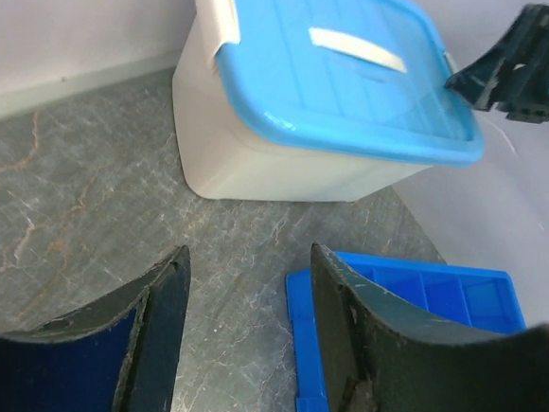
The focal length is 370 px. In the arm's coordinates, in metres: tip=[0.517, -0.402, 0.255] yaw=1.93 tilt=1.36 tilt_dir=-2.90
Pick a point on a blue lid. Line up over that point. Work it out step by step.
Blue lid: at (304, 95)
Going straight down, the gripper lands at: (129, 335)
Error right in the image ≈ 0.079 m
Error up in the image ≈ 0.170 m
Image right, in the arm's axes = (cos(yaw), sin(yaw)) = (cos(1.93), sin(1.93)) = (-0.352, 0.936)
Image up, in the arm's axes = (-sin(yaw), cos(yaw)) = (-0.936, -0.352)
Move = error right × image right + error up × image up = 0.079 × (-0.352, 0.936) + 0.170 × (-0.936, -0.352) = (-0.187, 0.014) m
Target = tip + move = (0.517, -0.402) + (-0.187, 0.014) = (0.330, -0.388) m
Distance to move = √((-0.187)² + 0.014²) = 0.188 m
Lined up already (within 0.02 m)? 0.188 ≥ 0.02, so no
